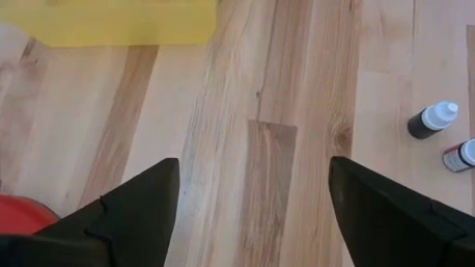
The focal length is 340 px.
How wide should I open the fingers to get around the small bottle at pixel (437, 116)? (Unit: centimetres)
1.8cm
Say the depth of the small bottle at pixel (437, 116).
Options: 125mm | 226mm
226mm
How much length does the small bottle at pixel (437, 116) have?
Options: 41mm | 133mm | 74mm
41mm
